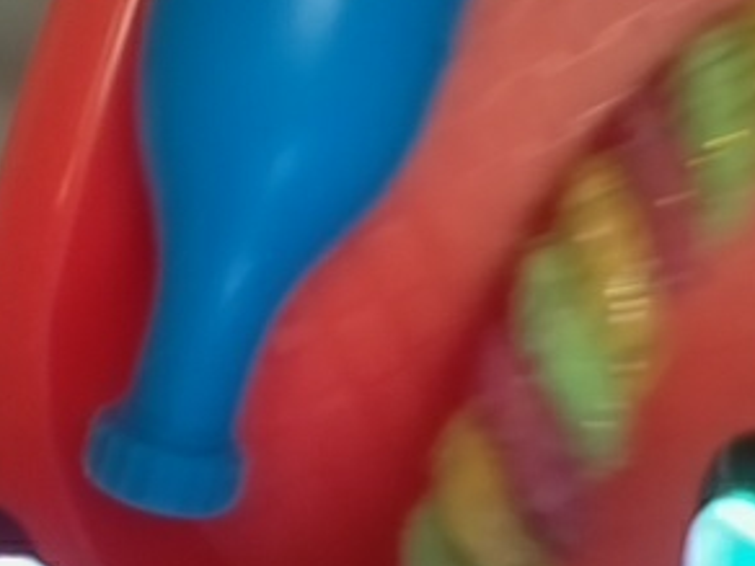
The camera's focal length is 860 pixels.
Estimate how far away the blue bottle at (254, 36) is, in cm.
8.8
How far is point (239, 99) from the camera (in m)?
0.083
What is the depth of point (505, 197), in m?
0.107
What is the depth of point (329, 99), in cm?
8.4
